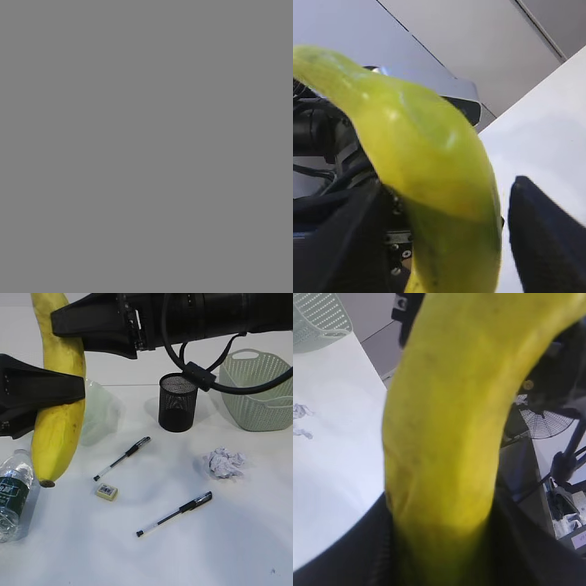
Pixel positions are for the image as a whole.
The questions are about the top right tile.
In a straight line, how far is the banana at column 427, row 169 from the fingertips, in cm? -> 2.0 cm.
